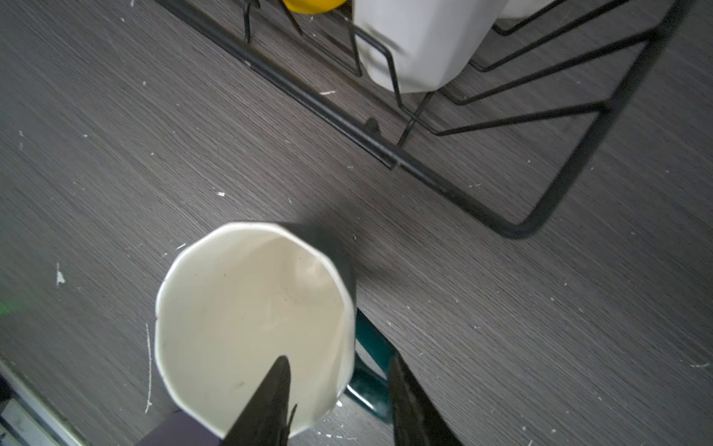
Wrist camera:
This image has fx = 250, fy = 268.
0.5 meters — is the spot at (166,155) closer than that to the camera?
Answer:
yes
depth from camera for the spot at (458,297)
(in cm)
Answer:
The spot at (458,297) sits about 19.6 centimeters away.
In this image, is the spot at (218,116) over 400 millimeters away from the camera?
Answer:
no
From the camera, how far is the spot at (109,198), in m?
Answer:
That's 0.221 meters.
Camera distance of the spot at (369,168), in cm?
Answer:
Close to 19.8 centimeters.
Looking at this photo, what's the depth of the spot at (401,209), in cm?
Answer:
The depth is 19.7 centimeters.
